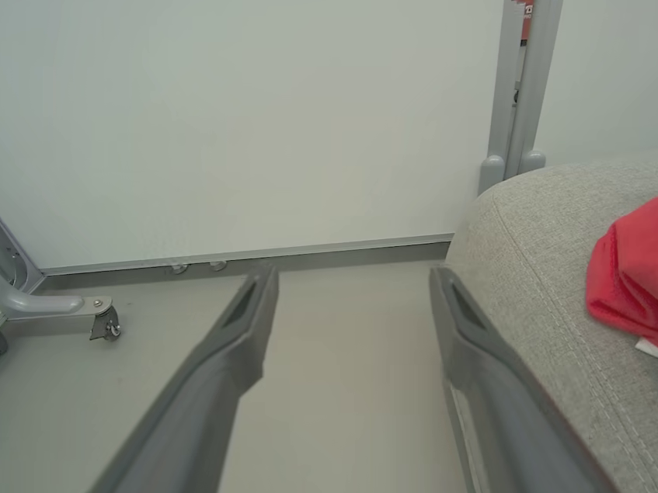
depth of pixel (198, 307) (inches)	31
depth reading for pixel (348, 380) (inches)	24
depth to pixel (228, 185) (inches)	28
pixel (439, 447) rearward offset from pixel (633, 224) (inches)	11
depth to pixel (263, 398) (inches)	24
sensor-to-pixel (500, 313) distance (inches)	12
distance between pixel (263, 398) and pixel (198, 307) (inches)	11
